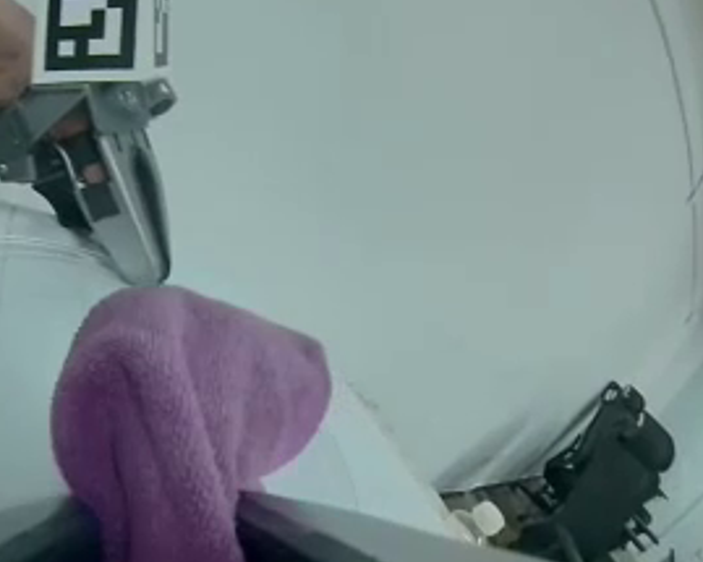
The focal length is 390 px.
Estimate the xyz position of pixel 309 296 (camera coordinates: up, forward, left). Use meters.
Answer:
(-0.032, 0.840, 0.084)

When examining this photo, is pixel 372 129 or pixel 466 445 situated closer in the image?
pixel 372 129

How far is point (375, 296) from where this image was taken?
3.136 ft

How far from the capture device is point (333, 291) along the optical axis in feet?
2.848

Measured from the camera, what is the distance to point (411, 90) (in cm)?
71.6

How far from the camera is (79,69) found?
185 millimetres

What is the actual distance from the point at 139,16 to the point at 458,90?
0.699 metres

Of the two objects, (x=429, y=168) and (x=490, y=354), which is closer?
(x=429, y=168)

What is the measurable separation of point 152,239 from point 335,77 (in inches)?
18.92

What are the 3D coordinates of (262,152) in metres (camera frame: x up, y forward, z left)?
(0.205, 0.615, 0.130)

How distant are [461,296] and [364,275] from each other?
1.241 feet

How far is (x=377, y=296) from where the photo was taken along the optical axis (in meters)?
0.961

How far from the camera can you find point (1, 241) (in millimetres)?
204

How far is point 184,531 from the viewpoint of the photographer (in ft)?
0.224

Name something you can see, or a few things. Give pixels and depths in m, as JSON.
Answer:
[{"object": "cloth", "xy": [186, 503], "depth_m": 0.069}]

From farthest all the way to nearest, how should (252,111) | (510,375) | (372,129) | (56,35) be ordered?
(510,375) > (372,129) > (252,111) > (56,35)

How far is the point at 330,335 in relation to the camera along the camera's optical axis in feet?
3.098

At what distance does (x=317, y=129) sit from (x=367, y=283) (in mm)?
375
